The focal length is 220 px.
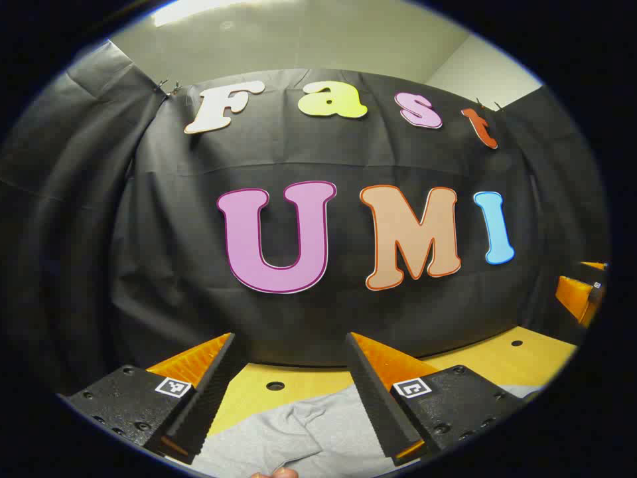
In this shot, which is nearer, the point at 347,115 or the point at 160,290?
the point at 160,290

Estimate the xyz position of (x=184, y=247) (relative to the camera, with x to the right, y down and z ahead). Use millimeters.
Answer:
(-376, 28, 511)

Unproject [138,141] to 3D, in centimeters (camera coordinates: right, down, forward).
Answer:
(-62.0, -40.7, 46.8)

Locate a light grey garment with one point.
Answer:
(300,431)

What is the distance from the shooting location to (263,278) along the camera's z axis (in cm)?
52.3

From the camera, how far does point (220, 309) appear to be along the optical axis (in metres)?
0.52

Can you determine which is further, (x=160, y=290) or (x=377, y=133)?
(x=377, y=133)

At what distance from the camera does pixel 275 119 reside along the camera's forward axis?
0.58 meters

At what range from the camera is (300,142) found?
56.7cm

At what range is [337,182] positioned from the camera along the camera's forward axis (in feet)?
1.80

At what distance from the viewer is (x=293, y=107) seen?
1.927 ft

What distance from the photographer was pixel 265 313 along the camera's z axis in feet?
1.74

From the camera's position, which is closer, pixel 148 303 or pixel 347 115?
pixel 148 303

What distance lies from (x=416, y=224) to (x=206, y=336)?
71.6 centimetres

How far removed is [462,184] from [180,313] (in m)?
1.01

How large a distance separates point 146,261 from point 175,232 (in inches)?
5.52

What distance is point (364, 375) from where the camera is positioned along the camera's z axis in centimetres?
8.7

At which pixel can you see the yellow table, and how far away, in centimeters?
[294, 388], 43.9 centimeters

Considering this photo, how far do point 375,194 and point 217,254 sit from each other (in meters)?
0.47
